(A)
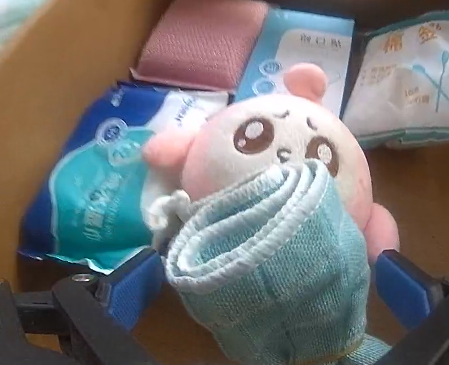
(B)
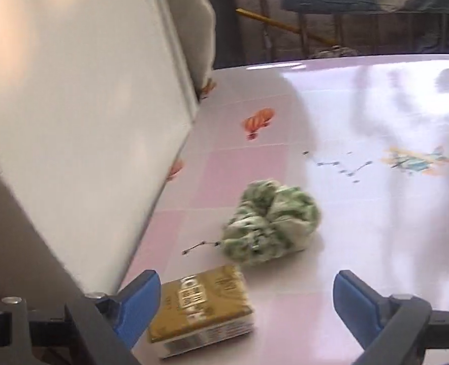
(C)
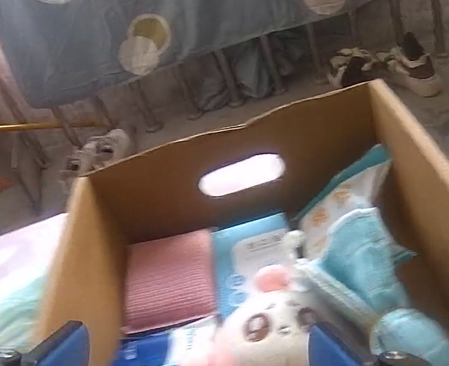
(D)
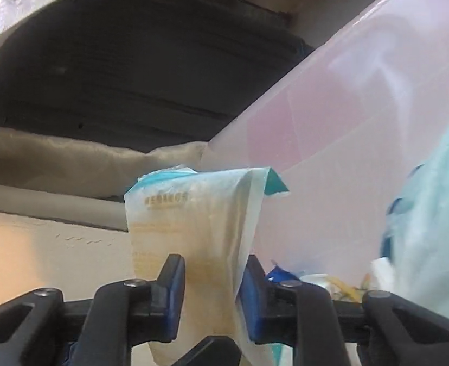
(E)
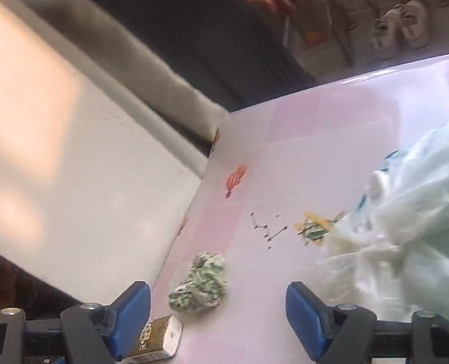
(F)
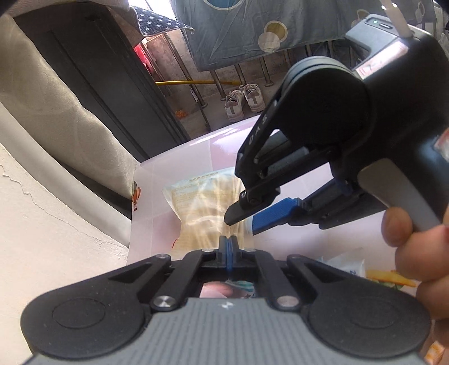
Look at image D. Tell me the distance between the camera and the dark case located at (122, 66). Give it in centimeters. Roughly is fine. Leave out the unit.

68

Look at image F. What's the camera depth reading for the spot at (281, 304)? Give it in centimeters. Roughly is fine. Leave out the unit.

6

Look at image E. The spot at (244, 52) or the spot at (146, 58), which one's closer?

spot at (146, 58)

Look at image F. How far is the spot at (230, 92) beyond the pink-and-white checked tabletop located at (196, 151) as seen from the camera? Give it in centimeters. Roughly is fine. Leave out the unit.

80

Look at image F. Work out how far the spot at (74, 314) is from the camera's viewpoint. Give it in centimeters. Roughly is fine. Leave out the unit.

4

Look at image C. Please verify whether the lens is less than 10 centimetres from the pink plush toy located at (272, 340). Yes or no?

no

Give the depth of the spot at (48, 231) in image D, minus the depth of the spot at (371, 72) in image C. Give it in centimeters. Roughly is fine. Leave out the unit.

-84

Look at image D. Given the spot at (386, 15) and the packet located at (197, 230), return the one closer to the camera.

packet located at (197, 230)

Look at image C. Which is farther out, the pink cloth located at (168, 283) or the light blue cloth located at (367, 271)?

pink cloth

